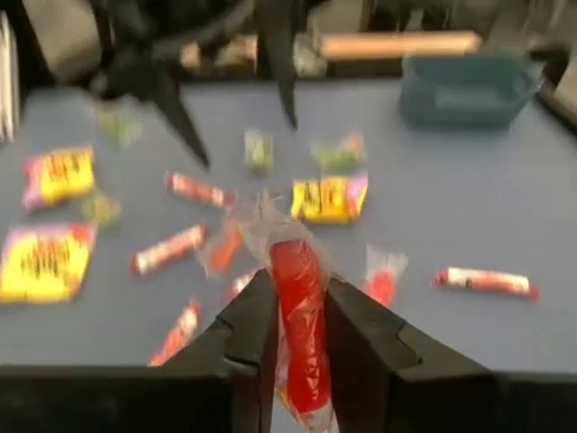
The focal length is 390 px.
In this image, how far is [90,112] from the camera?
20.48 inches

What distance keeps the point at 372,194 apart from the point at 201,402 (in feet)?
1.280

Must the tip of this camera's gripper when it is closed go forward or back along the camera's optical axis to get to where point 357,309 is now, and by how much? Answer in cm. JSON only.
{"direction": "back", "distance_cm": 2.8}

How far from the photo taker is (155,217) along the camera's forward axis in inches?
14.86

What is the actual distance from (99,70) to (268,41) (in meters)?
0.107

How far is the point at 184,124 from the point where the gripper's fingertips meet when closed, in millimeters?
168

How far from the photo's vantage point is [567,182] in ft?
1.422

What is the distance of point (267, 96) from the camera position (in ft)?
1.829

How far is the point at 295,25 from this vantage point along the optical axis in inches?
9.77

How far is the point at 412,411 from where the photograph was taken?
0.182 ft

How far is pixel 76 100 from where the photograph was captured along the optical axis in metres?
0.544

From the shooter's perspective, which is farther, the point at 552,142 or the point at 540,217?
the point at 552,142

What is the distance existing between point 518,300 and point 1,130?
607 millimetres

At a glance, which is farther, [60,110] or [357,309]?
[60,110]

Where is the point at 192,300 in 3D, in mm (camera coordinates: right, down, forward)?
(-77, 67, 310)

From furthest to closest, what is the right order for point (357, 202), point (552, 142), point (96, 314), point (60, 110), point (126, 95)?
point (60, 110)
point (552, 142)
point (357, 202)
point (96, 314)
point (126, 95)

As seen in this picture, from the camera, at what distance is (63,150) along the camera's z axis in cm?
45.4

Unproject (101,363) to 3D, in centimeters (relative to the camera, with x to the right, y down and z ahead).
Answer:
(-13.4, 10.6, 27.0)

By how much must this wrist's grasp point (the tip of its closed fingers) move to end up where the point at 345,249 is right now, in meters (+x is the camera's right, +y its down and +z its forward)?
(0.047, 0.011, 0.246)

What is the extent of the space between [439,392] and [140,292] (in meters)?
0.302

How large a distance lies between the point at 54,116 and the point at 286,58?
1.389 feet

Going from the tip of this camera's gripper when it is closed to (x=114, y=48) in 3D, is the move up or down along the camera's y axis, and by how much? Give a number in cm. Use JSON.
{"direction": "up", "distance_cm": 12.4}

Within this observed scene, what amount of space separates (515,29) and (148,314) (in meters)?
3.742

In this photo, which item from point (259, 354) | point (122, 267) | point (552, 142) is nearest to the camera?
point (259, 354)

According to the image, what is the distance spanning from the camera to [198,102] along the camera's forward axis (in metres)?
0.540

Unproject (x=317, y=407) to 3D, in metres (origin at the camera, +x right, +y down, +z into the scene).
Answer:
(0.007, 0.046, 0.093)

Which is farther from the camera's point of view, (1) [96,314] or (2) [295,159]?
(2) [295,159]
